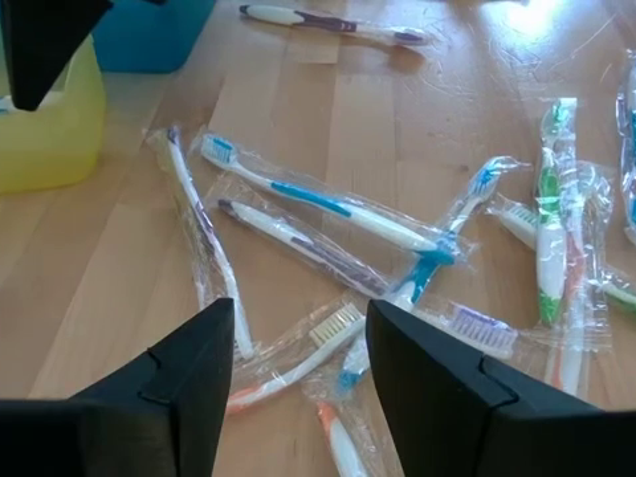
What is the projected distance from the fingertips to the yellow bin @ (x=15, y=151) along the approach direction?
18.3 cm along the approach axis.
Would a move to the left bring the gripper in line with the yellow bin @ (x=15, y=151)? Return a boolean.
true
